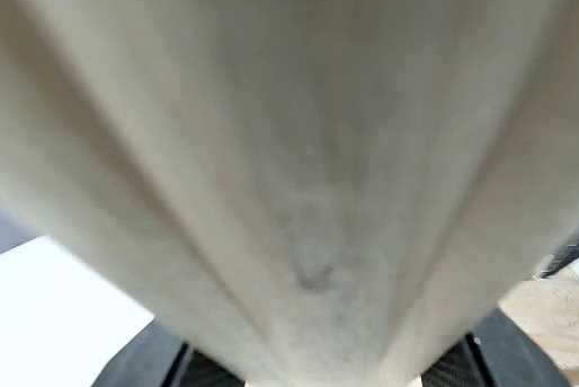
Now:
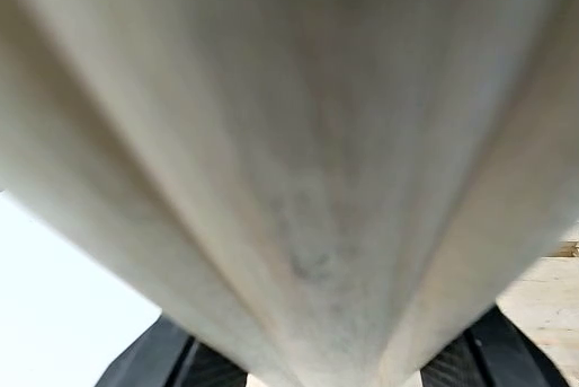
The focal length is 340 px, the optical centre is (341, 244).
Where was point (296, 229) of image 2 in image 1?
moved
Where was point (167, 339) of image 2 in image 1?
on the gripper
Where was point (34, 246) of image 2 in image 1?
out of view
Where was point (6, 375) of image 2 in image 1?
out of view
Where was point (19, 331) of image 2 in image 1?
out of view
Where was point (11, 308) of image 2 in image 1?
out of view
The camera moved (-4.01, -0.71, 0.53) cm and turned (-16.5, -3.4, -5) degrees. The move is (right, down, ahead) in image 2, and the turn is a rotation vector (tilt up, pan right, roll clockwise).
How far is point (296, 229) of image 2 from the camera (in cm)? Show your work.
Same point in image 1: it moved, so can't triangulate
Estimated depth ≈ 4.2 cm
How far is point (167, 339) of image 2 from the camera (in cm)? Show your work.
Same point in image 1: it moves with the camera, so can't triangulate
Estimated depth ≈ 6.2 cm
